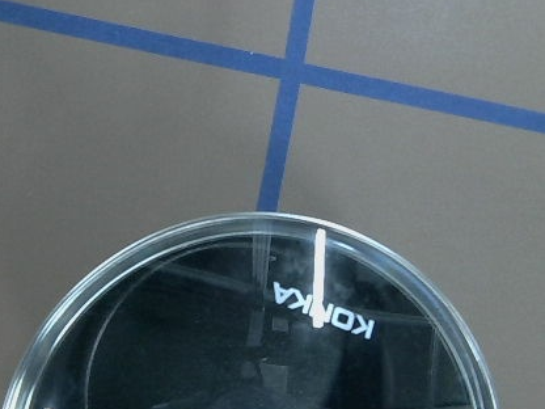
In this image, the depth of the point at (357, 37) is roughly 307 millimeters.
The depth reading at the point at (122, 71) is 292 millimeters.
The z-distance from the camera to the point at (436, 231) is 309 millimeters.
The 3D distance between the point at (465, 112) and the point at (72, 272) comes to 209 millimeters.
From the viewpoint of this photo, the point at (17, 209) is 284 millimeters away.
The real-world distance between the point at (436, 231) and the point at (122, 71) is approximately 173 millimeters.
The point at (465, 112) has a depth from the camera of 312 millimeters.
